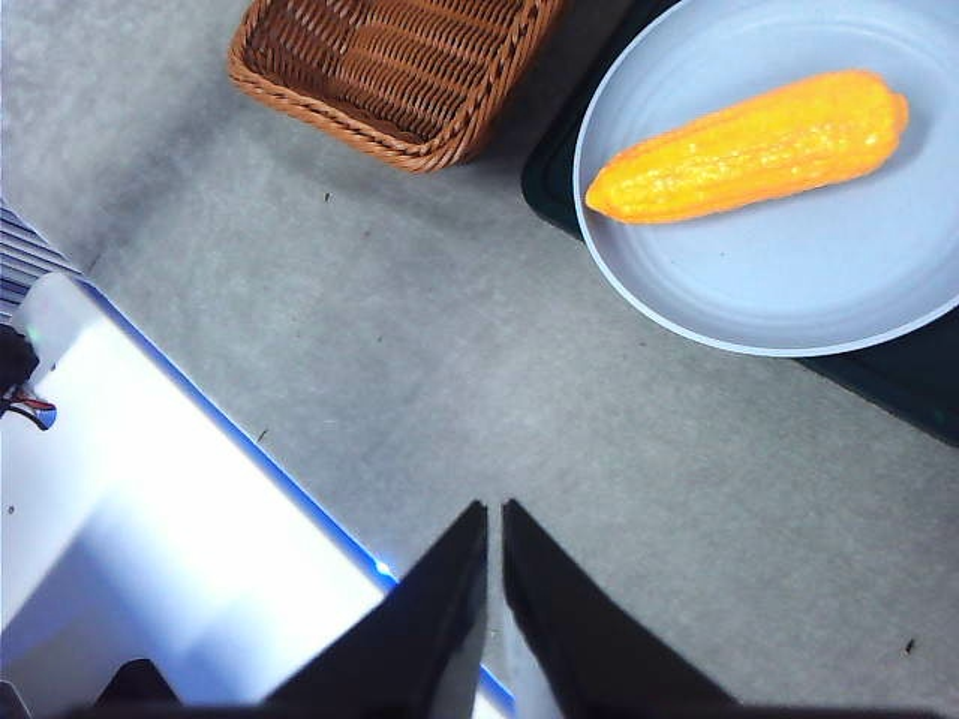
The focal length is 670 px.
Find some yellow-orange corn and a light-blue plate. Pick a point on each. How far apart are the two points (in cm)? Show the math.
Yellow-orange corn: pixel (817, 131), depth ≈ 28.5 cm
Light-blue plate: pixel (841, 268), depth ≈ 30.6 cm
Gap in the image plane ≈ 5.9 cm
Depth gap = 30.6 - 28.5 = 2.1 cm
Total distance = √(gap in the image plane² + depth gap²) = √(5.9² + 2.1²) = 6.3 cm
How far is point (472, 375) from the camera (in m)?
0.372
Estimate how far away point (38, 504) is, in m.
0.472
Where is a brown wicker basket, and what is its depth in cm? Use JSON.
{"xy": [408, 81], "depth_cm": 42.9}
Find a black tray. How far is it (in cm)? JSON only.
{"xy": [907, 375], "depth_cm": 29.0}
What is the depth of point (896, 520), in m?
0.281
